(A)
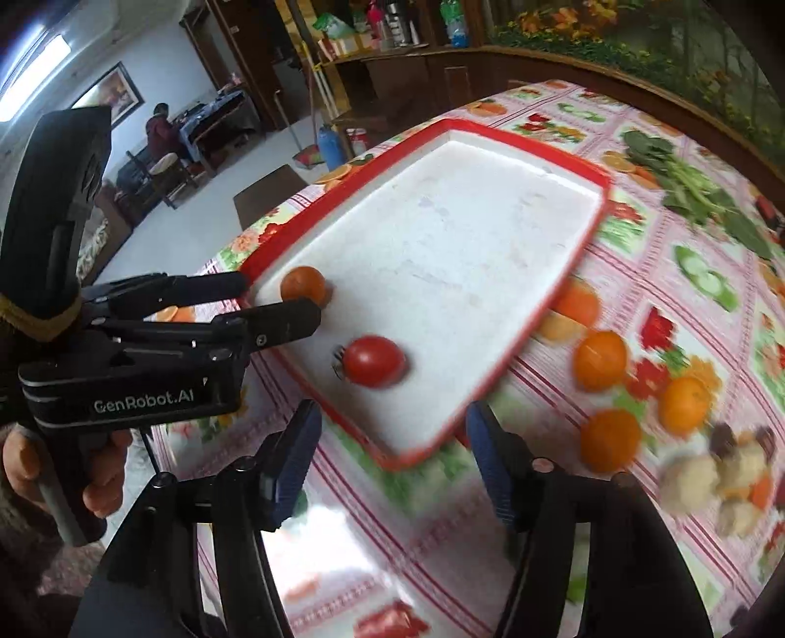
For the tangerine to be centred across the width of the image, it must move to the left.
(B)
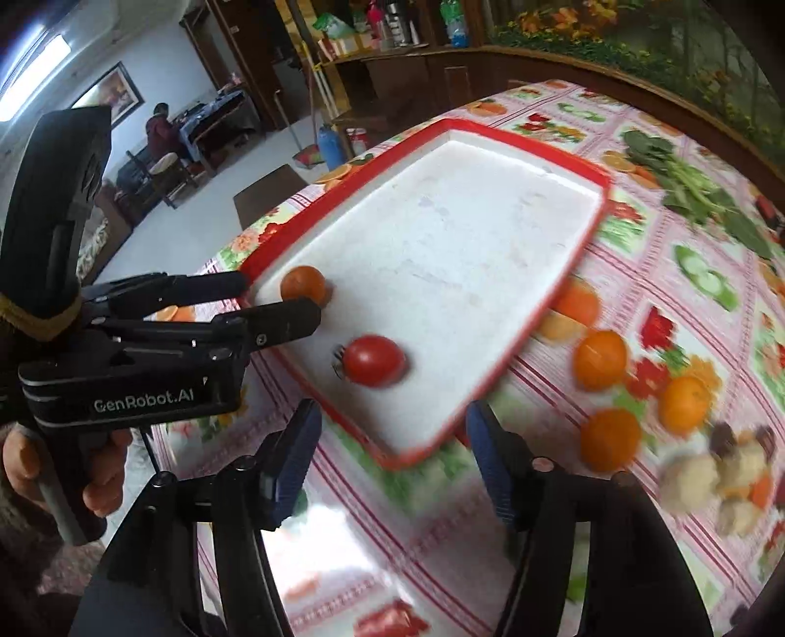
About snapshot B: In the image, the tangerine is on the right.
